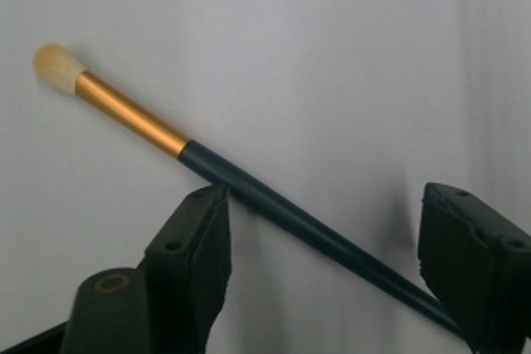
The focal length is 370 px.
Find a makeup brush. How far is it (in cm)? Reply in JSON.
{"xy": [59, 69], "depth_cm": 10.1}
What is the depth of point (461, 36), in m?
0.113
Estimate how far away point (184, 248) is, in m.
0.062
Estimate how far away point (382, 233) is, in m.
0.112
